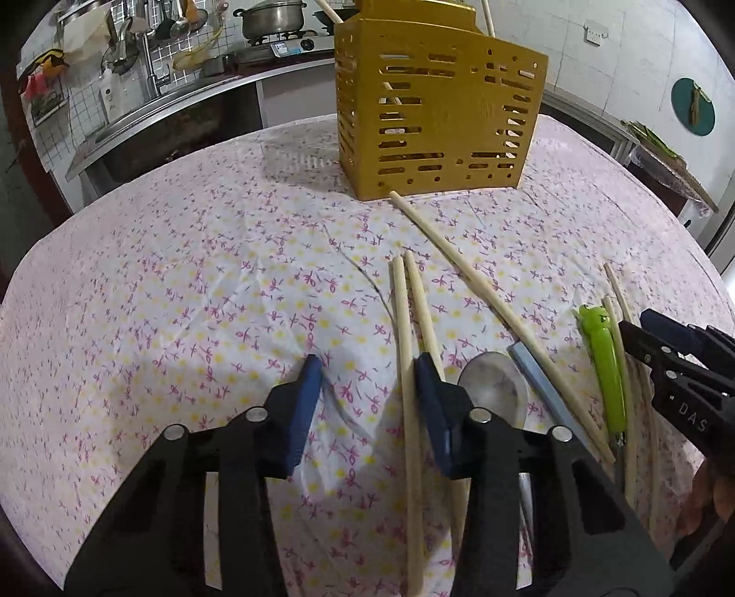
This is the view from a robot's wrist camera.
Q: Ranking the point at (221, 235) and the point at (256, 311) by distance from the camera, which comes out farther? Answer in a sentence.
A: Of the point at (221, 235) and the point at (256, 311), the more remote from the camera is the point at (221, 235).
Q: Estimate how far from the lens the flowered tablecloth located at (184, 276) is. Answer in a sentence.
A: The camera is separated from the flowered tablecloth located at (184, 276) by 15.2 cm.
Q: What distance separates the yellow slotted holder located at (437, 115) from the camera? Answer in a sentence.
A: The range from the camera to the yellow slotted holder located at (437, 115) is 15.8 cm.
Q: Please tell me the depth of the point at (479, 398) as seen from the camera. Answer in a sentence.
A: The point at (479, 398) lies at roughly 10.8 cm from the camera.
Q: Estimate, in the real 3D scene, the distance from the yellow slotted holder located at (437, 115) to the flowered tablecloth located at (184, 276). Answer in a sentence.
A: In the real scene, the yellow slotted holder located at (437, 115) and the flowered tablecloth located at (184, 276) are separated by 19.4 cm, point to point.
